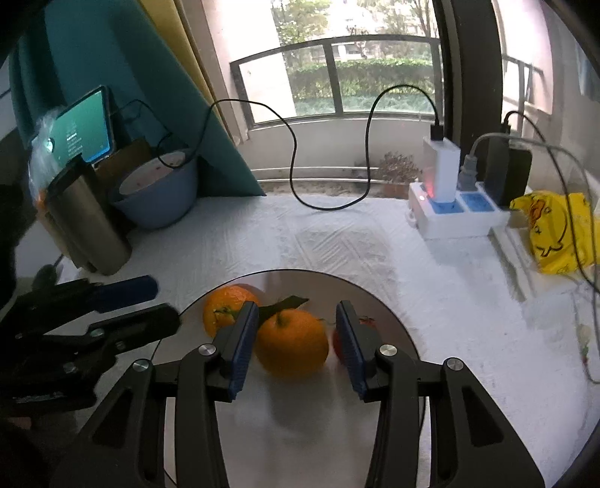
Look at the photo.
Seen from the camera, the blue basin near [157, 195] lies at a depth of 25.9 cm.
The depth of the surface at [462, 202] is 18.7 cm.
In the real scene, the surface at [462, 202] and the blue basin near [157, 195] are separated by 35.7 cm, point to point.
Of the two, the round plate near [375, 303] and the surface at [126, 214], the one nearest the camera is the round plate near [375, 303].
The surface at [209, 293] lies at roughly 16.8 cm from the camera.
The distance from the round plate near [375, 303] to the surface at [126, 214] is 33.1 cm.
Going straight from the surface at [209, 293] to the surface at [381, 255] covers 15.1 cm.
